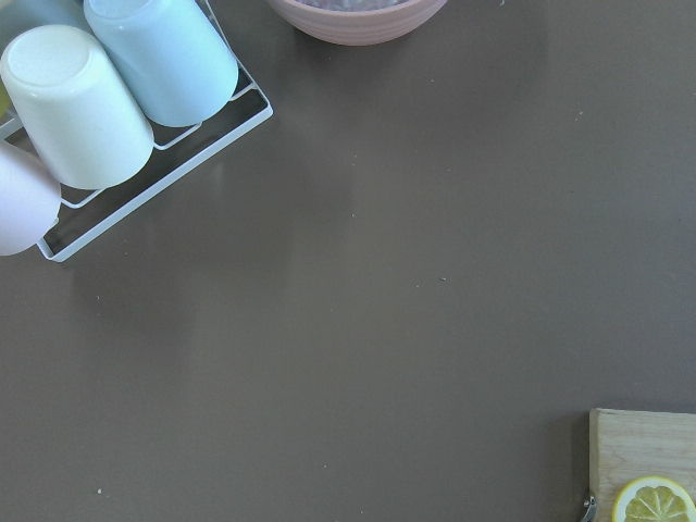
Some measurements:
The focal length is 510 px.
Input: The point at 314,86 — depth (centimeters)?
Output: about 44.3 centimeters
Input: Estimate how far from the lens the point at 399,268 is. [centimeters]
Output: about 41.3 centimeters
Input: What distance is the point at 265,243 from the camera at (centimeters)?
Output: about 42.2 centimeters
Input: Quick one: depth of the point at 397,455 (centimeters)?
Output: about 38.9 centimeters
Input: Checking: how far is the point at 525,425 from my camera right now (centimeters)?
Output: about 38.8 centimeters
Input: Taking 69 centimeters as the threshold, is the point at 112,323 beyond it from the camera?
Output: no
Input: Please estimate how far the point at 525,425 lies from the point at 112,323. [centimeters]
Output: about 34.0 centimeters
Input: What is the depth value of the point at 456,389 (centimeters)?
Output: about 39.5 centimeters
